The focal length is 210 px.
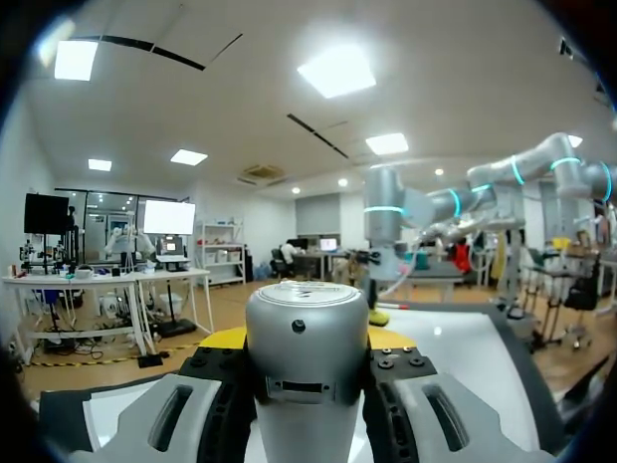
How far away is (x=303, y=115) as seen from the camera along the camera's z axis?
2.47 meters

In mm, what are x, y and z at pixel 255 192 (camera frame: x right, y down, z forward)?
(-1453, -1065, 5581)

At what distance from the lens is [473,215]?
124.4 centimetres

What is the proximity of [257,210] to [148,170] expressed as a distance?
3064 mm

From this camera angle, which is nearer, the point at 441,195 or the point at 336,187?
the point at 441,195

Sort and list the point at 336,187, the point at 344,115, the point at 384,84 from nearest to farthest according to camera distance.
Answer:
the point at 384,84 → the point at 344,115 → the point at 336,187

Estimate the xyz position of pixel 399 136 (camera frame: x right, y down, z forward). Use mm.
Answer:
(1408, -1485, 2835)

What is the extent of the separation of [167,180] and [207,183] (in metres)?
1.07

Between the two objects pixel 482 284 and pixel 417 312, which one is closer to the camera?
pixel 417 312

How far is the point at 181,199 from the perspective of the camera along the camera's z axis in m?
4.81

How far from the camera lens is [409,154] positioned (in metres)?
3.43

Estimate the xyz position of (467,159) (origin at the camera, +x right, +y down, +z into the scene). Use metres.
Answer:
(3.050, -1.418, 3.053)

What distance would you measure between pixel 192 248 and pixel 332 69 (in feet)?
15.10

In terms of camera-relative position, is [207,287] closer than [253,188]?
Yes

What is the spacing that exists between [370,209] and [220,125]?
2838 mm

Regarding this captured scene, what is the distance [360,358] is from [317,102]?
2.63m

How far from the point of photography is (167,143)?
2695 mm

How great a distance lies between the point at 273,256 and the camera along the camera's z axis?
5.57m

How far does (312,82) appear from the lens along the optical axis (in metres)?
1.71

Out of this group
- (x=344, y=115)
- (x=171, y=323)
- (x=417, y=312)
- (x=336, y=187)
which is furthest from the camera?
(x=336, y=187)

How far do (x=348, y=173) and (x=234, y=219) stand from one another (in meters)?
3.00

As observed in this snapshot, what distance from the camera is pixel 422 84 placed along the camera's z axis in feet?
5.26

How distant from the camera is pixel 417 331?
0.49 meters
